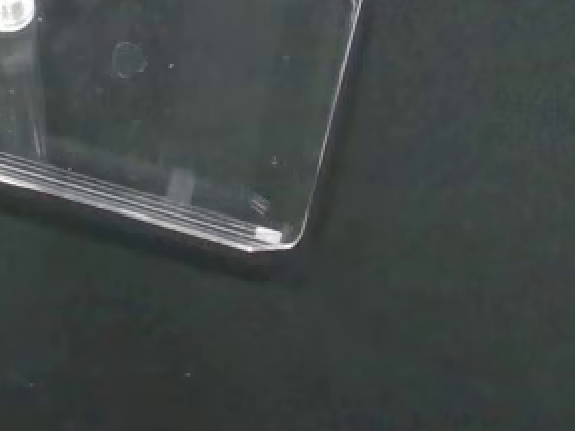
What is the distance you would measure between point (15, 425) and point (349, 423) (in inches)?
3.39

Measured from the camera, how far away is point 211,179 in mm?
344

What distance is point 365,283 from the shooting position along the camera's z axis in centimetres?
34.1

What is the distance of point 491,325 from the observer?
0.34 m

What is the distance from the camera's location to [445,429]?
1.083 feet

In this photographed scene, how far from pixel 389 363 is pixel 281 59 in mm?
95

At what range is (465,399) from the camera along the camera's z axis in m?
0.33

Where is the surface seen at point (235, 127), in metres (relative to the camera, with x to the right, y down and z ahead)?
(-0.015, -0.025, 0.351)

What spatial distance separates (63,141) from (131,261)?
40 millimetres

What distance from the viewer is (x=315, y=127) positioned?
355mm

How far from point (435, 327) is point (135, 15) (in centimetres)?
12.6

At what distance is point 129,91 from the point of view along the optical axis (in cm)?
34.9

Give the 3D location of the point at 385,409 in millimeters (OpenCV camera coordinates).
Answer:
(26, 51, 330)

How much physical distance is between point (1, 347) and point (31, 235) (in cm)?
3.1

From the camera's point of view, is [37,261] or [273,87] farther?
[273,87]

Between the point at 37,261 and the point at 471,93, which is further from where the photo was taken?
the point at 471,93

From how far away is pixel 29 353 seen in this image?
320 mm

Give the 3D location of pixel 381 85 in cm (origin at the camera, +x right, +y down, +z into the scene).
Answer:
(2.8, -3.9, 36.4)

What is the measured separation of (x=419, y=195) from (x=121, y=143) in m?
0.09

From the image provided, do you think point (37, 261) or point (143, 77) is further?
point (143, 77)

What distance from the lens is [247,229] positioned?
1.117 feet
